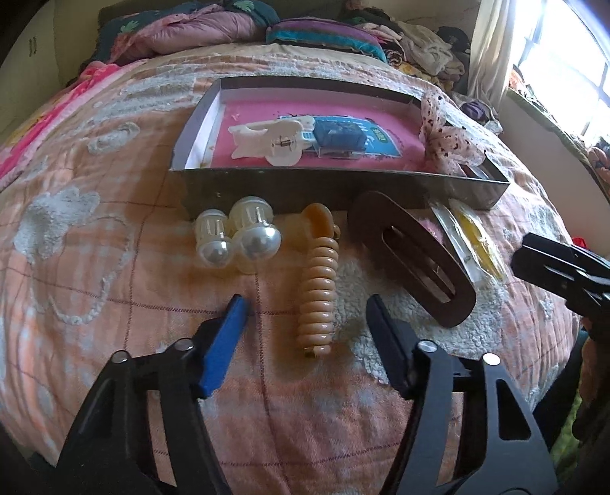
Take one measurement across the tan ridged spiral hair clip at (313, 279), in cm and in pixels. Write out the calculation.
Physical size ≈ 1.8 cm
Endpoints: (301, 280), (336, 279)
Size in pixels = √((336 - 301)² + (280 - 279)²) = 35 px
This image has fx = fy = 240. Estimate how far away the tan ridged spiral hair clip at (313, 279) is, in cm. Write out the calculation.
Distance from the camera = focal length × physical size / size in pixels = 240 × 1.8 / 35 = 12.3 cm
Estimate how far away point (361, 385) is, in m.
0.099
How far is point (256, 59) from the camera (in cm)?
44.0
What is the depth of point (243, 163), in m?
0.176
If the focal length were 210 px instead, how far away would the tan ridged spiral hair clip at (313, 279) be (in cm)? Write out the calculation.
Distance from the camera = focal length × physical size / size in pixels = 210 × 1.8 / 35 = 10.8 cm
